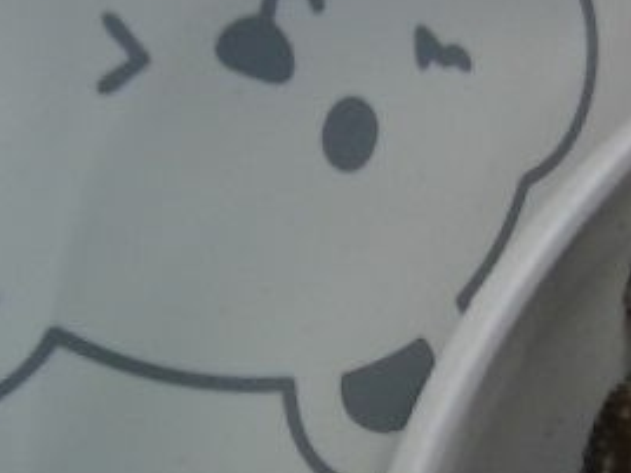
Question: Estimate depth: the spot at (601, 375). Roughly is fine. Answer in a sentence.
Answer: The z-distance from the camera to the spot at (601, 375) is 156mm.

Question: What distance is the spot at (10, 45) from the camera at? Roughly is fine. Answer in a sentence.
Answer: Looking through the camera, the spot at (10, 45) is about 141mm away.

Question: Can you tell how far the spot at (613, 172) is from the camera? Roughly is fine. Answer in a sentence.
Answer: The distance between the camera and the spot at (613, 172) comes out to 140mm.

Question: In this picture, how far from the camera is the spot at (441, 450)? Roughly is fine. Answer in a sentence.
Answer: From where the picture was taken, the spot at (441, 450) is about 138mm away.

